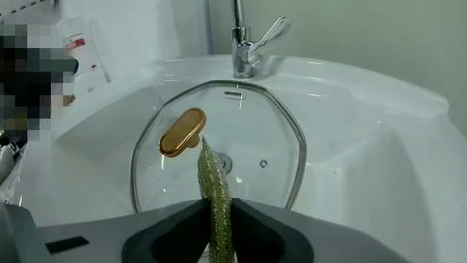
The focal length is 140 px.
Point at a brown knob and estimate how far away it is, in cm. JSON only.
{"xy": [180, 137], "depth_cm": 17.1}
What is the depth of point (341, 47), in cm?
29.7
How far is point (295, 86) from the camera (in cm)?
25.6
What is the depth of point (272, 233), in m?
0.060
